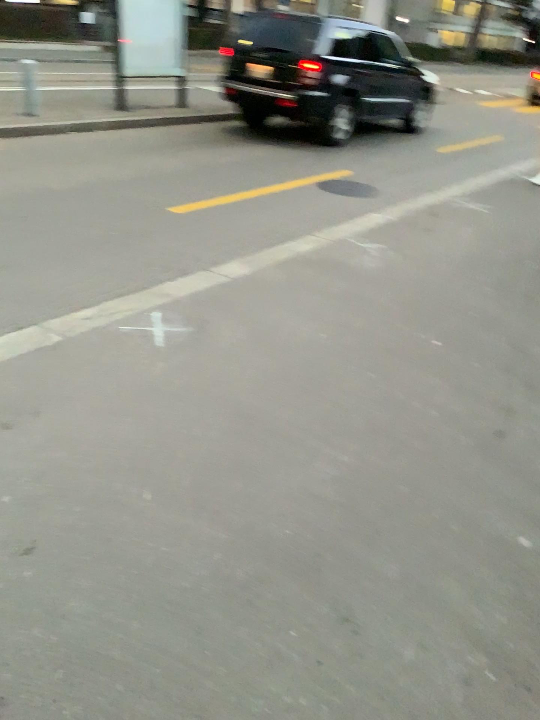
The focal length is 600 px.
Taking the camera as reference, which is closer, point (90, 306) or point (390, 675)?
point (390, 675)

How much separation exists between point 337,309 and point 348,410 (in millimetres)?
1107

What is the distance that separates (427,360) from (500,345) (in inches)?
21.8

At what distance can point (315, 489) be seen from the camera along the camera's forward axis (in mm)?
2064

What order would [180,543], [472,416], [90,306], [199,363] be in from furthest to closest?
[90,306] → [199,363] → [472,416] → [180,543]

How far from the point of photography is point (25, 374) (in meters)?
2.62

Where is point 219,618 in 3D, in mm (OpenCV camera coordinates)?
(-131, 704, 1575)

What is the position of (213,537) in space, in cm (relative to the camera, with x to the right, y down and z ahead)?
(-17, 57, 183)

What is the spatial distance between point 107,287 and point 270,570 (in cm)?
253

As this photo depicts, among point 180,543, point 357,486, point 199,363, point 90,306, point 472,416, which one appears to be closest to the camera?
point 180,543

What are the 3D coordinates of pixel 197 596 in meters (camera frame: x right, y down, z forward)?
(-0.20, 0.67, 1.64)

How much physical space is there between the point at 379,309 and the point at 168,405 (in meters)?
1.59

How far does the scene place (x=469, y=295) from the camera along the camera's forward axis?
393cm

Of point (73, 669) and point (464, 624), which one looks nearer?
point (73, 669)

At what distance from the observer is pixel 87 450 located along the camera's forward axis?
2.18 meters

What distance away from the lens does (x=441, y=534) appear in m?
1.90

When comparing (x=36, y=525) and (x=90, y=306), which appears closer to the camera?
(x=36, y=525)

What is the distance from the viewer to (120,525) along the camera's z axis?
6.08 feet

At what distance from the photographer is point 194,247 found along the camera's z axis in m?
4.66

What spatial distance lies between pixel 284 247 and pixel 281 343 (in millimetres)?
1855

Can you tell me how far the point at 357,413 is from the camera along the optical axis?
2.52 m

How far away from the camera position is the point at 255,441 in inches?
90.5

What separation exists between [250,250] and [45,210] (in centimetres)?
180
